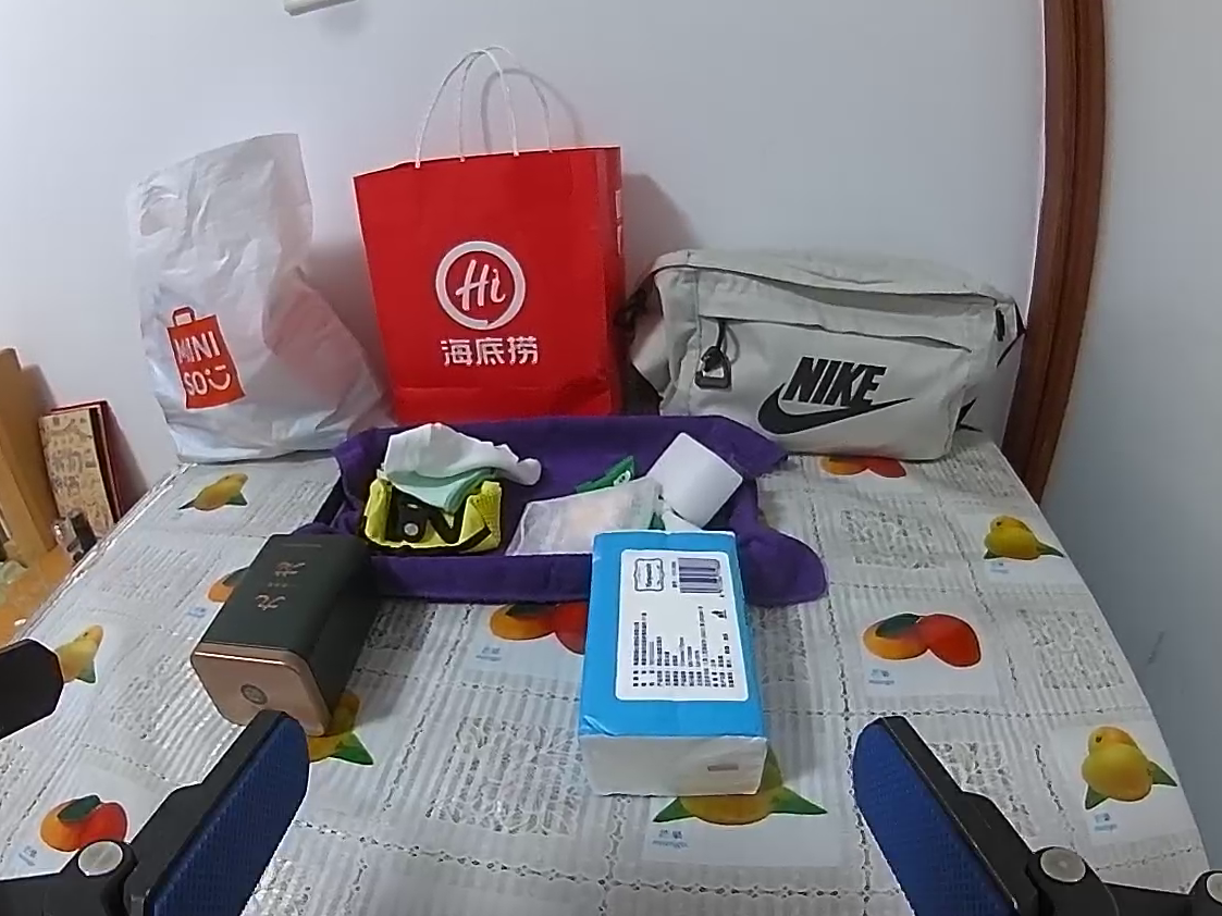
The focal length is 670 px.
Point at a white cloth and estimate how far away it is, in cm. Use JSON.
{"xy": [449, 450], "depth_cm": 50.7}
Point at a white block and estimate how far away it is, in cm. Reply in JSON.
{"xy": [698, 473], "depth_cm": 47.4}
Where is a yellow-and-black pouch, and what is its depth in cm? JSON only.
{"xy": [437, 521], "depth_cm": 49.9}
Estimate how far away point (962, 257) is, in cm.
61.2
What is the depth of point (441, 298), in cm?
59.0
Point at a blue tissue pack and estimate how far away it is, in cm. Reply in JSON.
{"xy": [670, 653], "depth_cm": 33.2}
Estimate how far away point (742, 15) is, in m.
0.507
